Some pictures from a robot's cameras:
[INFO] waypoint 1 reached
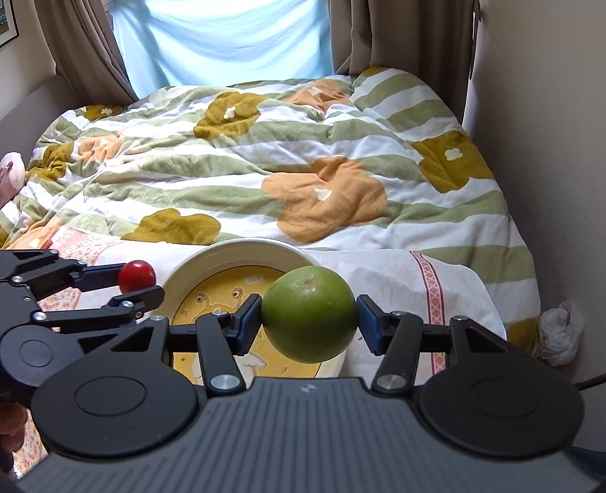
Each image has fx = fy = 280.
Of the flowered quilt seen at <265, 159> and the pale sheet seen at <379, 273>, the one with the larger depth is the flowered quilt.
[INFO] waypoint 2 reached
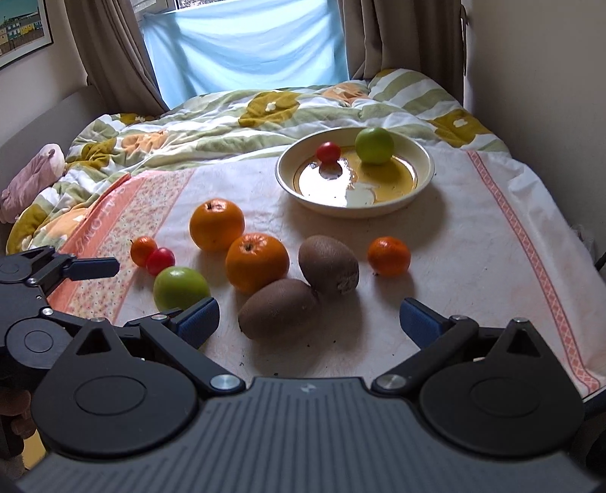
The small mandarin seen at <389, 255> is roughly 3.9 centimeters across.
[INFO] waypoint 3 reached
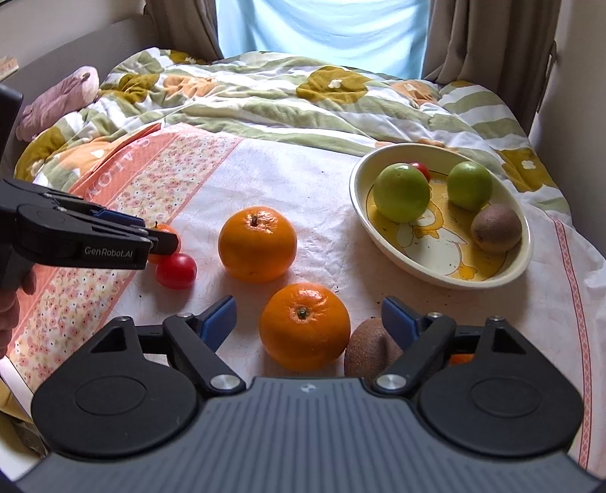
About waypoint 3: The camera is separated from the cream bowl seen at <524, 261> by 19.5 centimeters.
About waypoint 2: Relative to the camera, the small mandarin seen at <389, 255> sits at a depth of 23.2 centimeters.
